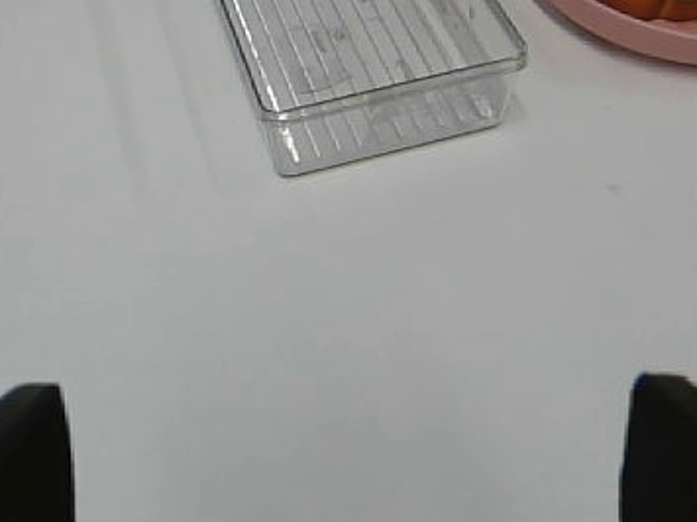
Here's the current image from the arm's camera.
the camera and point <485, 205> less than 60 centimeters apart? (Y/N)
Y
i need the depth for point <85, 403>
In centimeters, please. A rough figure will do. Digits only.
40
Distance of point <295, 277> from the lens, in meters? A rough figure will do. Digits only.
0.44
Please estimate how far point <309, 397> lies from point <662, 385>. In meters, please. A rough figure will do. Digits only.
0.29
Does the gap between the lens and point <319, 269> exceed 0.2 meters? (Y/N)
Y
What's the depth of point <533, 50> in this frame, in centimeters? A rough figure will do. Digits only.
53
